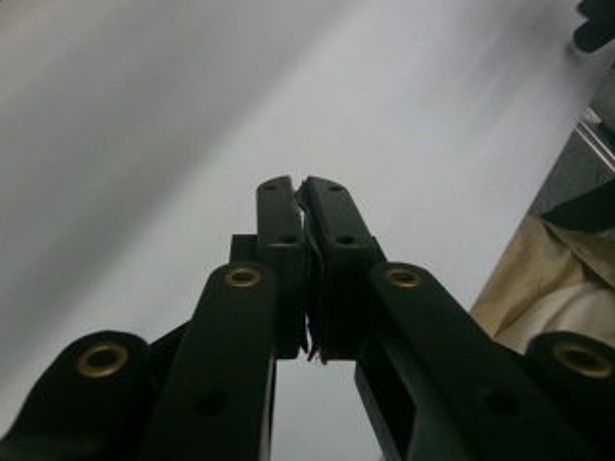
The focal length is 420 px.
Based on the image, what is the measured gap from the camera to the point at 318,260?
0.295ft

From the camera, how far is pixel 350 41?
0.301m

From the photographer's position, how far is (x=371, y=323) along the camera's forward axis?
77mm

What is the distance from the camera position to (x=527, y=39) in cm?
35.7

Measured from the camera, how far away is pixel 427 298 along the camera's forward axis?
73mm

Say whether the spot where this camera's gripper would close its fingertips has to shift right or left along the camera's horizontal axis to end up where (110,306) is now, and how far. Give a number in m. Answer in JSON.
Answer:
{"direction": "left", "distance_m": 0.104}

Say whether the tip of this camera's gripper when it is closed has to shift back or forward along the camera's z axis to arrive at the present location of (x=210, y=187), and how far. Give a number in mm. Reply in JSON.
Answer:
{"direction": "forward", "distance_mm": 143}

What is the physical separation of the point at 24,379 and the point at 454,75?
346 millimetres

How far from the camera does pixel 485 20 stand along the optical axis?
346mm

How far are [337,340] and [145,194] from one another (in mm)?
184

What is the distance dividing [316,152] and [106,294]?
0.513 feet

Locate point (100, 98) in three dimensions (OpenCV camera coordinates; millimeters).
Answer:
(-122, -77, 235)

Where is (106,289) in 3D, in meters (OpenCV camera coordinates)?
(-0.112, 0.033, 0.222)

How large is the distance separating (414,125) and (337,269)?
0.249 metres

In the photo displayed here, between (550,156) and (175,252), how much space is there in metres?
0.297

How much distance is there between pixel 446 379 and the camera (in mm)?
56

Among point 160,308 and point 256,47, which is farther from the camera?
point 256,47

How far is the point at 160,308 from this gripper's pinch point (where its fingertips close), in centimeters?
15.5

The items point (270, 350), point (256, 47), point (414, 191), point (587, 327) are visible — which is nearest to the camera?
point (270, 350)

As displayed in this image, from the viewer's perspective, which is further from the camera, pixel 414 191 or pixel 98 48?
pixel 414 191

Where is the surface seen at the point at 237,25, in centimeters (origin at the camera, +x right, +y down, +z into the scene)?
(-4.7, -13.5, 27.2)

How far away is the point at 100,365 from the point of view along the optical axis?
0.059 meters

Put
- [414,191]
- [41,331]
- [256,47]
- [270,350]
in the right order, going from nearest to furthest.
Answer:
1. [270,350]
2. [41,331]
3. [256,47]
4. [414,191]

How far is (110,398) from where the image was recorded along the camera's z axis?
0.052 metres

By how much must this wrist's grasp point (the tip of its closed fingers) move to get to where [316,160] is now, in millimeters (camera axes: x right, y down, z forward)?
(10, -42, 170)

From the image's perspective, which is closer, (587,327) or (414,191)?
(414,191)

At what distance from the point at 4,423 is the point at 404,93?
1.046 ft
